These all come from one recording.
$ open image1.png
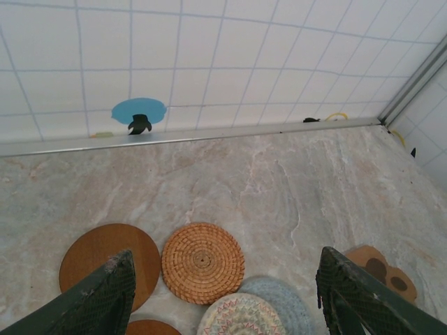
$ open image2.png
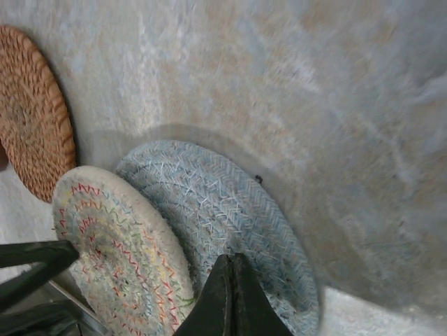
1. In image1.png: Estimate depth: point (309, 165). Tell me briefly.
It's roughly 520 mm from the lens.
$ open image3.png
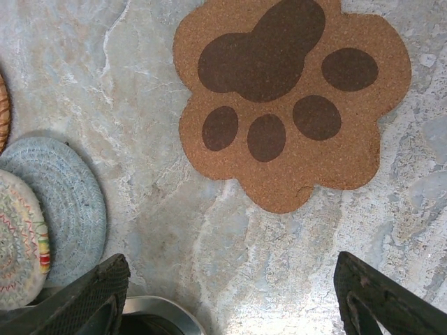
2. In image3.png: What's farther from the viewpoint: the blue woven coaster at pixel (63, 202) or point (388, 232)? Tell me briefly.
Looks like the blue woven coaster at pixel (63, 202).
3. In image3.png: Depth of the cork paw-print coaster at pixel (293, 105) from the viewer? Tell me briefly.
About 137 mm from the camera.
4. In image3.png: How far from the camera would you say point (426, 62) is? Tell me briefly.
That's 124 mm.
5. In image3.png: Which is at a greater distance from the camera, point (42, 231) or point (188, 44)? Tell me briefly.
Point (42, 231).
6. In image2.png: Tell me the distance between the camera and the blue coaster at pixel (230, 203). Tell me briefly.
Maybe 89 mm.
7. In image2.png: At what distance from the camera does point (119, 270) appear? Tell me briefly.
The camera is 129 mm from point (119, 270).
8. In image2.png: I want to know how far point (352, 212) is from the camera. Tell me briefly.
Around 72 mm.
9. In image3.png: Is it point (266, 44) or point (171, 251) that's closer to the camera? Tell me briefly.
The closer one is point (266, 44).
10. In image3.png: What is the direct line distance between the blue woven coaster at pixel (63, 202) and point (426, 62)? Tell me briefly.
Estimated: 229 mm.
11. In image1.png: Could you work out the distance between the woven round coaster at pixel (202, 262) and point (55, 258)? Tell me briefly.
Straight line: 173 mm.
